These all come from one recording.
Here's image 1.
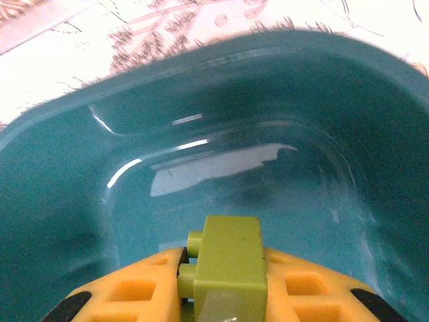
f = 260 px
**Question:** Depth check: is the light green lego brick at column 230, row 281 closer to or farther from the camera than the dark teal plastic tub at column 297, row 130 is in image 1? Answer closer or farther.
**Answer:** closer

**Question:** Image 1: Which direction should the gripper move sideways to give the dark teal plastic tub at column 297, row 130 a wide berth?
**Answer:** left

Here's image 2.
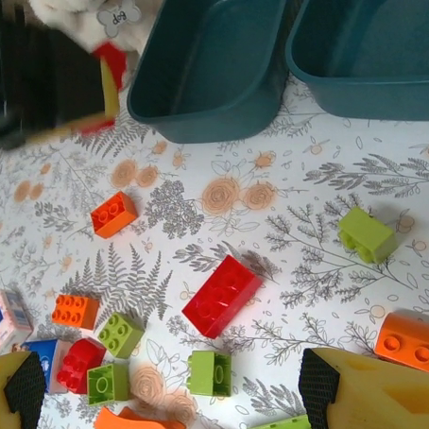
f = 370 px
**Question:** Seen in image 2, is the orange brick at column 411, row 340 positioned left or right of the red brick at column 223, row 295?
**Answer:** right

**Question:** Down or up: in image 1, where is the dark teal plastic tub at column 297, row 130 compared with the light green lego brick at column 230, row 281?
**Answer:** up

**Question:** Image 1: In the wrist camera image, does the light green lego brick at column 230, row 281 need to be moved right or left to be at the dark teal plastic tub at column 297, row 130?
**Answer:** right

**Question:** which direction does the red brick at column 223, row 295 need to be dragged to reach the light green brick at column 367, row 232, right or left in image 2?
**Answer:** right

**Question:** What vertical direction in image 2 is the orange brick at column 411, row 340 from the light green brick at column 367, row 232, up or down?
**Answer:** down

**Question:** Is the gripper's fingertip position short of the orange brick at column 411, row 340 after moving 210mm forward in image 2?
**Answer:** Nope.

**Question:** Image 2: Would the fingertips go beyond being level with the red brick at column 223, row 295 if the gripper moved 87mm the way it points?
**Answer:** Nope.

